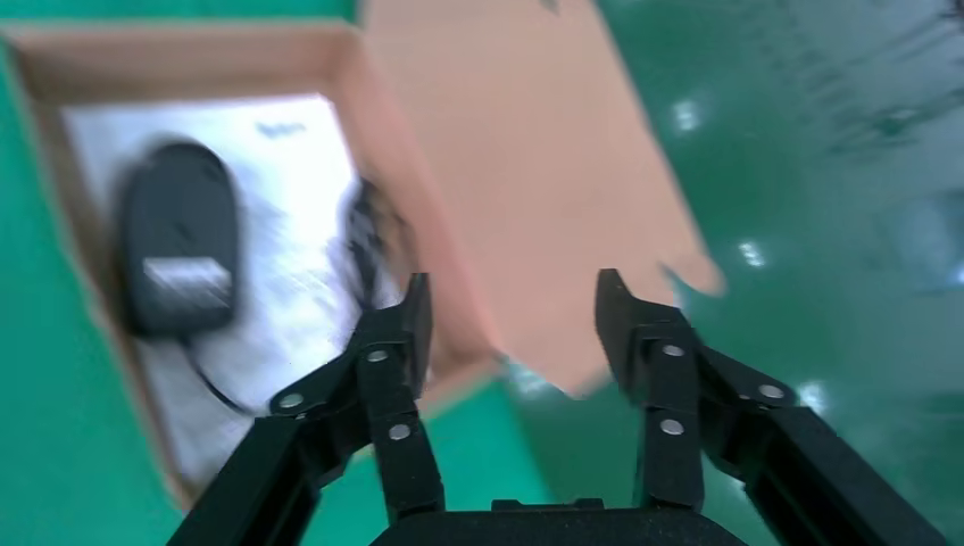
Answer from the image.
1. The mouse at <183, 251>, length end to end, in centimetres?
My estimate is 11.3 centimetres.
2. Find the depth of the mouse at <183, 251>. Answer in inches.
Somewhere near 10.6 inches.
